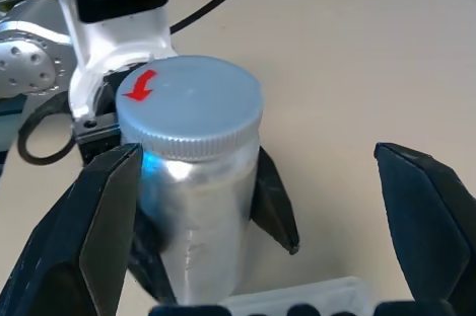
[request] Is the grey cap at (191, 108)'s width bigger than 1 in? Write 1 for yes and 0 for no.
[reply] 1
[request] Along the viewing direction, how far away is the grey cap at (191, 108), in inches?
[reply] Roughly 5.6 in from the viewpoint.
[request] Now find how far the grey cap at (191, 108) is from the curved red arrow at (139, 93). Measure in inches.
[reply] Around 0.9 in.
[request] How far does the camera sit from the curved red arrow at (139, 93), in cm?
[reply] I'd estimate 15.0 cm.
